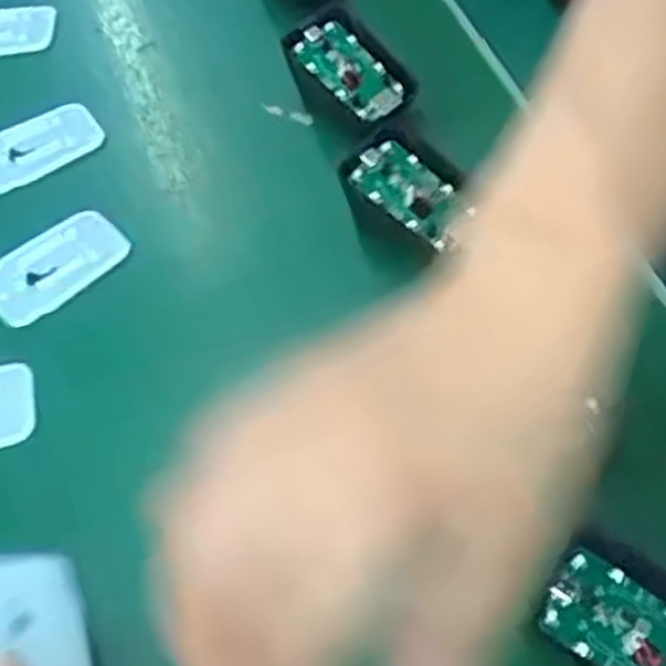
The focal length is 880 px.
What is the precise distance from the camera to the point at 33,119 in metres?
0.492

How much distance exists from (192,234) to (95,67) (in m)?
0.144

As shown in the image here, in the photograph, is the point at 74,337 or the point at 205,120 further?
the point at 205,120

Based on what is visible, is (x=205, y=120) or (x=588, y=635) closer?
(x=588, y=635)

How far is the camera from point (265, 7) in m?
0.532

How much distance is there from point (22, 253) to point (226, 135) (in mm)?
122

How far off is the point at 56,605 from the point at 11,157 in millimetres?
272

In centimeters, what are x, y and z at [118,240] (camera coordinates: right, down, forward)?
(-10.6, -4.6, 44.0)

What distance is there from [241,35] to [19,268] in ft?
0.639

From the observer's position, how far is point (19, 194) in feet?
1.538

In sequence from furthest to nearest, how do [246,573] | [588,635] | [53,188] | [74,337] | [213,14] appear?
[213,14]
[53,188]
[74,337]
[588,635]
[246,573]

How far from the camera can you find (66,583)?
0.301 m

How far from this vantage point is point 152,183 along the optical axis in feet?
1.525

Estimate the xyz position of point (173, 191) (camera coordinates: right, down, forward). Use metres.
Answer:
(-0.082, -0.073, 0.462)

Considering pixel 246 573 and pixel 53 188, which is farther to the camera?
pixel 53 188

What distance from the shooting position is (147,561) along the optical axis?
0.440 metres

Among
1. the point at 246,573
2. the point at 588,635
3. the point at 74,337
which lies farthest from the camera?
the point at 74,337

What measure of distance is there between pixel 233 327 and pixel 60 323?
0.087 meters

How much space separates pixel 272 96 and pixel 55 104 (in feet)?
0.401

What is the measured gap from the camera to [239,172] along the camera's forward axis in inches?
18.43

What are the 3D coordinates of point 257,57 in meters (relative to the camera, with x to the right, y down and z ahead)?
(-0.043, -0.157, 0.509)

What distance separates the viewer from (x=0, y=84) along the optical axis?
1.720 feet

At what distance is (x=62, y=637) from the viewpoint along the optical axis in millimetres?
293
